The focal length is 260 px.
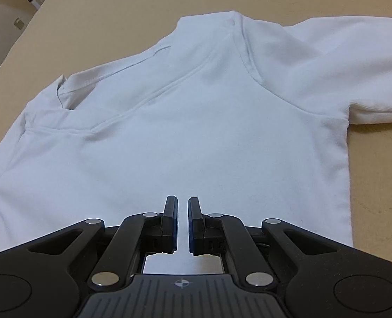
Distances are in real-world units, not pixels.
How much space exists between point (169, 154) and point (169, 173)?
1.9 cm

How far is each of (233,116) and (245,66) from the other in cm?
5.6

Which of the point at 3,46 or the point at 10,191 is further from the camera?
the point at 3,46

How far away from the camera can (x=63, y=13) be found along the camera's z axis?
2.068ft

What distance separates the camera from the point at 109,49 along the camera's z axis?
38.8cm

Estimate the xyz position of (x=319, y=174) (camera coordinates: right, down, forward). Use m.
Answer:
(0.094, 0.013, 0.183)

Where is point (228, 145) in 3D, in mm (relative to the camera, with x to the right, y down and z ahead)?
(27, -11, 221)

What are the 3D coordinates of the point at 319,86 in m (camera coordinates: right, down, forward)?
(0.109, -0.062, 0.205)

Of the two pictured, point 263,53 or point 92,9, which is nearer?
point 263,53

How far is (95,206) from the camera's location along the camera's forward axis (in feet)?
0.812

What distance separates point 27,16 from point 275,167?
7.574 feet

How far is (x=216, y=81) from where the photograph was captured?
25.3 centimetres

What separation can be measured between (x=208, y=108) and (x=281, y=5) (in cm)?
18.9

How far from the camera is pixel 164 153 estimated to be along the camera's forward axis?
0.792 feet

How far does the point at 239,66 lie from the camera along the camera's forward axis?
247 millimetres

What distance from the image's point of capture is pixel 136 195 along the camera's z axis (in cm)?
23.5

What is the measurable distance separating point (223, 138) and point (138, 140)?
0.089 metres

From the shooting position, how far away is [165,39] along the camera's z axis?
322 millimetres

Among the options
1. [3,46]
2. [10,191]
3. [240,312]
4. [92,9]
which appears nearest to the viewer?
[240,312]

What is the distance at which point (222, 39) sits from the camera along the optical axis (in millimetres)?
263

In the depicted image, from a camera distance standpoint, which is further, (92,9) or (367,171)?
(92,9)

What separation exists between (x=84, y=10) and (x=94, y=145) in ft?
1.588

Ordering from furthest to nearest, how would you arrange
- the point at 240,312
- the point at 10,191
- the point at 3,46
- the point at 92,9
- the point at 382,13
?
the point at 3,46 → the point at 92,9 → the point at 10,191 → the point at 382,13 → the point at 240,312
